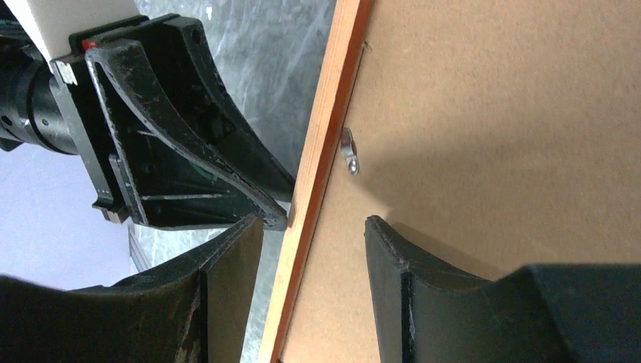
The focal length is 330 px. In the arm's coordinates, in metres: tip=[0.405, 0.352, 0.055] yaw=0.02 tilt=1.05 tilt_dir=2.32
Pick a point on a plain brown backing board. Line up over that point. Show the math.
Plain brown backing board: pixel (493, 120)
Spot straight below the gripper: (359, 210)
Gap right in the image ≈ 0.063 m
Gap up in the image ≈ 0.044 m
Image right, in the arm's axes = (cos(yaw), sin(yaw)) = (cos(0.02), sin(0.02)) = (1.000, 0.020)
Image up, in the arm's axes = (-sin(yaw), cos(yaw)) = (-0.020, 1.000)
Move = gap right × image right + gap up × image up = 0.063 × (1.000, 0.020) + 0.044 × (-0.020, 1.000) = (0.062, 0.045) m
Target = tip + move = (0.405, 0.352) + (0.062, 0.045) = (0.467, 0.397) m
Distance to move = √(0.062² + 0.045²) = 0.077 m
Lined up before the move (within 0.02 m)? 0.077 ≥ 0.02, so no
